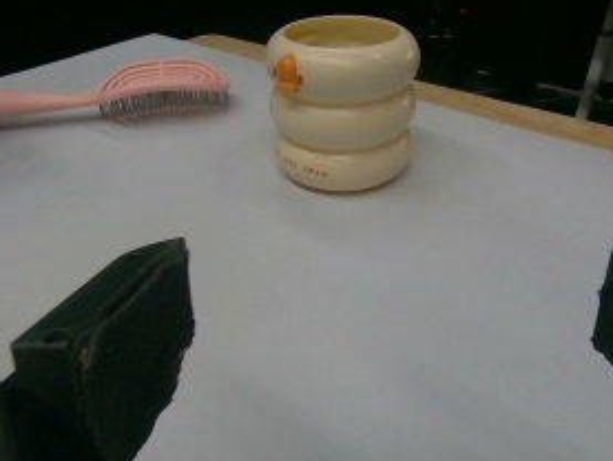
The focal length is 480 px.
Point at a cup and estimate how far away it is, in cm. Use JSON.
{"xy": [344, 58], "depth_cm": 28.3}
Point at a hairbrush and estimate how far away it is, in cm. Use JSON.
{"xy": [158, 87], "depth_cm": 42.4}
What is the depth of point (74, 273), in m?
0.277
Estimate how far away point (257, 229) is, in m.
0.309
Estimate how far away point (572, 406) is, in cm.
20.6
